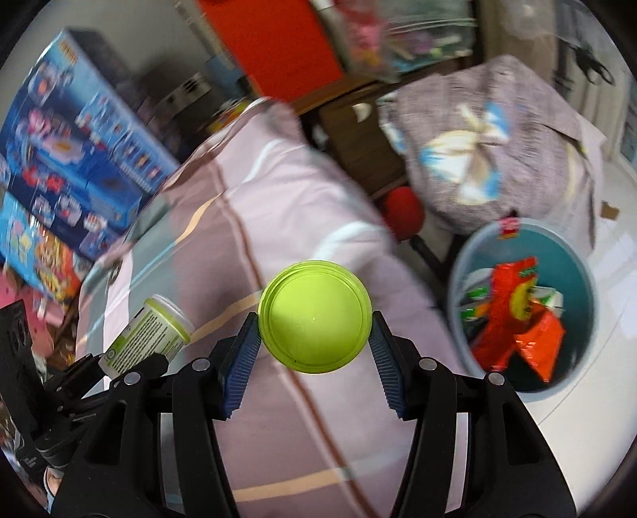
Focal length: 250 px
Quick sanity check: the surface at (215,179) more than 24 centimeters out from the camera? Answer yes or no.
yes
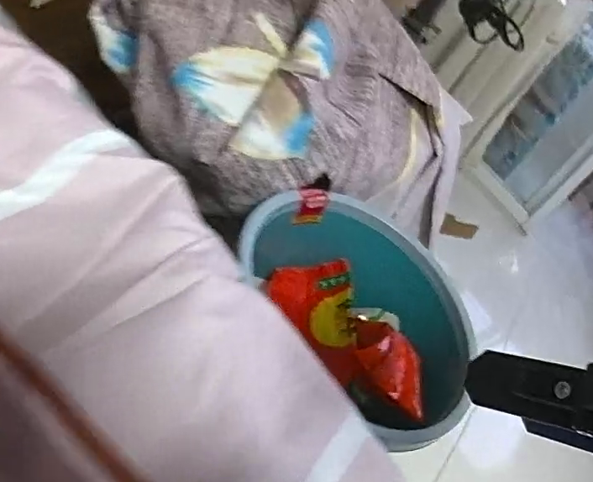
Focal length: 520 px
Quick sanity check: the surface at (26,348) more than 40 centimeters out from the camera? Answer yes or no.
no
